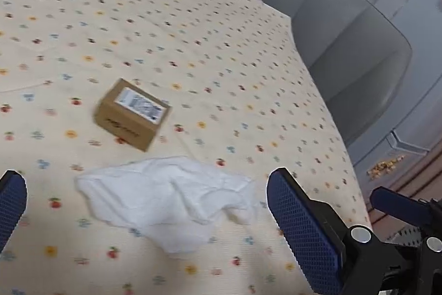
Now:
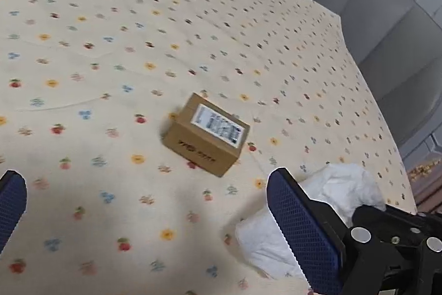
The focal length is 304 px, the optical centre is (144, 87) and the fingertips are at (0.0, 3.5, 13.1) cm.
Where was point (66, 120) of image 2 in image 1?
[12, 101]
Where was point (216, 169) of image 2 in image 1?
[139, 143]
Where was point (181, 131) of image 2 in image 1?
[108, 110]
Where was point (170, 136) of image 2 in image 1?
[100, 115]
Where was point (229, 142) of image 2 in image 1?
[149, 119]
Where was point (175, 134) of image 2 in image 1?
[103, 113]
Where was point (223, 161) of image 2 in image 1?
[145, 135]
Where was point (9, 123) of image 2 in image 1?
out of view
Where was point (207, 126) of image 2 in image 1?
[130, 105]
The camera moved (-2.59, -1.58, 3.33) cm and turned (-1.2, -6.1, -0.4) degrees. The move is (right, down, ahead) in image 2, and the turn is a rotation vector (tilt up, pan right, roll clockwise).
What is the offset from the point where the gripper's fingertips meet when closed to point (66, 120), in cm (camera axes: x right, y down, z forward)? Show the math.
Same point in image 1: (12, 101)
Lens distortion: large, but it mostly cancels out here
With the camera's turn undone = (12, 101) rotated by (1.2, 6.1, 0.4) degrees = (49, 93)
Disparity in y = 93 - 120 = -27 px
Pixels from centre = 93 - 87 = 6 px
Depth = (focal length * move down - pixels from centre * move ahead) / disparity = (304 * (-1.58) - 6 * 3.33) / (-27) = (-480.32 - 19.98) / (-27) = -500.3 / (-27) = 18.5 cm
Right of the camera ~ -4.9 cm
Down from the camera ~ 2.0 cm
Offset = (right, down, depth) - fingertips = (-4.9, 2.0, 18.5) - (0.0, 3.5, 13.1) = (-4.9, -1.5, 5.4) cm
Between the fingers? no
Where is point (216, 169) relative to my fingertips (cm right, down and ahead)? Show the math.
Same point in image 1: (139, 143)
Lens distortion: small
With the camera's turn undone = (139, 143) rotated by (1.2, 6.1, 0.4) degrees = (171, 137)
Disparity in x = 171 - 216 = -45 px
Pixels from centre = 171 - 144 = 27 px
Depth = (focal length * move right - pixels from centre * move ahead) / disparity = (304 * (-2.59) - 27 * 3.33) / (-45) = (-787.36 - 89.91) / (-45) = -877.27 / (-45) = 19.5 cm
Right of the camera ~ 4.8 cm
Down from the camera ~ 5.5 cm
Offset = (right, down, depth) - fingertips = (4.8, 5.5, 19.5) - (0.0, 3.5, 13.1) = (4.8, 2.0, 6.4) cm
Between the fingers? no
